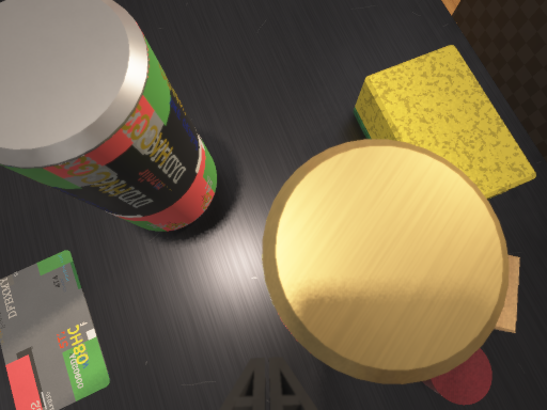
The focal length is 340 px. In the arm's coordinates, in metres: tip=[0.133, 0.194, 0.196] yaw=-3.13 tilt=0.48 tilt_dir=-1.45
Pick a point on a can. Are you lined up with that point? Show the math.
Can: pixel (385, 261)
Going straight down, the gripper lands at: (279, 318)
Error right in the picture ≈ 0.030 m
Error up in the picture ≈ 0.023 m
Picture right, in the arm's axes = (cos(yaw), sin(yaw)) = (cos(-3.13), sin(-3.13)) = (-1.000, -0.012)
Picture up, in the arm's axes = (-sin(yaw), cos(yaw)) = (0.012, -1.000)
Move = error right * picture right + error up * picture up = 0.030 * (-1.000, -0.012) + 0.023 * (0.012, -1.000) = (-0.030, -0.023) m
New position = tip + move = (0.133, 0.194) + (-0.030, -0.023) = (0.103, 0.171) m
Length of the move = sqrt((-0.030)^2 + (-0.023)^2) = 0.038 m
Lined up (within 0.02 m)? 0.038 >= 0.02, so no
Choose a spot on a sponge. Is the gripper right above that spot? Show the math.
Sponge: pixel (443, 119)
Going straight down, the gripper lands at: (279, 318)
Error right in the picture ≈ 0.094 m
Error up in the picture ≈ 0.105 m
Picture right, in the arm's axes = (cos(yaw), sin(yaw)) = (cos(-3.13), sin(-3.13)) = (-1.000, -0.012)
Picture up, in the arm's axes = (-sin(yaw), cos(yaw)) = (0.012, -1.000)
Move = error right * picture right + error up * picture up = 0.094 * (-1.000, -0.012) + 0.105 * (0.012, -1.000) = (-0.093, -0.106) m
New position = tip + move = (0.133, 0.194) + (-0.093, -0.106) = (0.040, 0.088) m
Length of the move = sqrt((-0.093)^2 + (-0.106)^2) = 0.141 m
Lined up (within 0.02 m)? 0.141 >= 0.02, so no
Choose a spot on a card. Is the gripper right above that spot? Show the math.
Card: pixel (49, 336)
Going straight down, the gripper lands at: (279, 318)
Error right in the picture ≈ -0.137 m
Error up in the picture ≈ -0.007 m
Picture right, in the arm's axes = (cos(yaw), sin(yaw)) = (cos(-3.13), sin(-3.13)) = (-1.000, -0.012)
Picture up, in the arm's axes = (-sin(yaw), cos(yaw)) = (0.012, -1.000)
Move = error right * picture right + error up * picture up = -0.137 * (-1.000, -0.012) + (-0.007) * (0.012, -1.000) = (0.137, 0.009) m
New position = tip + move = (0.133, 0.194) + (0.137, 0.009) = (0.270, 0.203) m
Length of the move = sqrt(0.137^2 + 0.009^2) = 0.137 m
Lined up (within 0.02 m)? 0.137 >= 0.02, so no
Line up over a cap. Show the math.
Cap: pixel (465, 380)
Going straight down, the gripper lands at: (279, 318)
Error right in the picture ≈ 0.093 m
Error up in the picture ≈ -0.030 m
Picture right, in the arm's axes = (cos(yaw), sin(yaw)) = (cos(-3.13), sin(-3.13)) = (-1.000, -0.012)
Picture up, in the arm's axes = (-sin(yaw), cos(yaw)) = (0.012, -1.000)
Move = error right * picture right + error up * picture up = 0.093 * (-1.000, -0.012) + (-0.030) * (0.012, -1.000) = (-0.093, 0.029) m
New position = tip + move = (0.133, 0.194) + (-0.093, 0.029) = (0.040, 0.223) m
Length of the move = sqrt((-0.093)^2 + 0.029^2) = 0.097 m
Already lined up (within 0.02 m)? 0.097 >= 0.02, so no
